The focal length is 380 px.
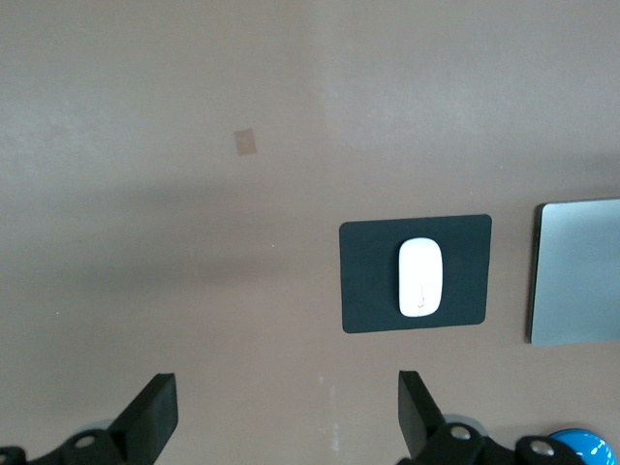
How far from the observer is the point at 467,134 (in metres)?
0.47

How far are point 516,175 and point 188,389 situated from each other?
1.791 feet

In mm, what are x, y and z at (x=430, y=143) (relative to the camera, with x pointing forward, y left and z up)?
(476, -149, 118)

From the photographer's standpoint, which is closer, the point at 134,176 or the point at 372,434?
the point at 134,176

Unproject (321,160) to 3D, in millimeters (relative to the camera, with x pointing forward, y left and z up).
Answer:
(475, -10, 96)

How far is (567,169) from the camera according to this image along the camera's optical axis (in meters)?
0.49

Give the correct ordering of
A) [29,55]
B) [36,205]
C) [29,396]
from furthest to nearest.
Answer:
1. [29,396]
2. [36,205]
3. [29,55]

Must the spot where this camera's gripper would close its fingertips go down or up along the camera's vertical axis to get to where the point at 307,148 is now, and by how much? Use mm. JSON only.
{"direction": "up", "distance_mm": 172}

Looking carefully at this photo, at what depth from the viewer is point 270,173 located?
476 mm

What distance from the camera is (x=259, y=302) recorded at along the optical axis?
51.7 cm

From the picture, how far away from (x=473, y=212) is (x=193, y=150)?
372 mm

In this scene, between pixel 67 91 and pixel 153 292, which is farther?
pixel 153 292

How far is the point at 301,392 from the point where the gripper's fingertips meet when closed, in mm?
426

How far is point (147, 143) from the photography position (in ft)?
1.51

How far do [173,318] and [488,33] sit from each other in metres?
0.54

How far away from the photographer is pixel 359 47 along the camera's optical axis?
0.44 meters

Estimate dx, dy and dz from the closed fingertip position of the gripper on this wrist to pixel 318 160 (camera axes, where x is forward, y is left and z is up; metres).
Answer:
(0.310, -0.017, 0.159)

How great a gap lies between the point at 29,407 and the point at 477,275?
2.197ft

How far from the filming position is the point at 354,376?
1.813 ft

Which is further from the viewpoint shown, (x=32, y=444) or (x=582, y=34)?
(x=32, y=444)

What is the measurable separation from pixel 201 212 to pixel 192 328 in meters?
0.17

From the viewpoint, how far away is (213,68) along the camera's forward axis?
0.44m

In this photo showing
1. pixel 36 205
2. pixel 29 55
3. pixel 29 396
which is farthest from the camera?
pixel 29 396

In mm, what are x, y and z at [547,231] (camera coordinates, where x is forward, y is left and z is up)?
(505, -318, 8)

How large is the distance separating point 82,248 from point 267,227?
0.24m

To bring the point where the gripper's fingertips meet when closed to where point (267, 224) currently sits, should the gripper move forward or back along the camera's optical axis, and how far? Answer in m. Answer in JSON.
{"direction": "forward", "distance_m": 0.327}

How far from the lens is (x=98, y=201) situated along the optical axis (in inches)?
18.67
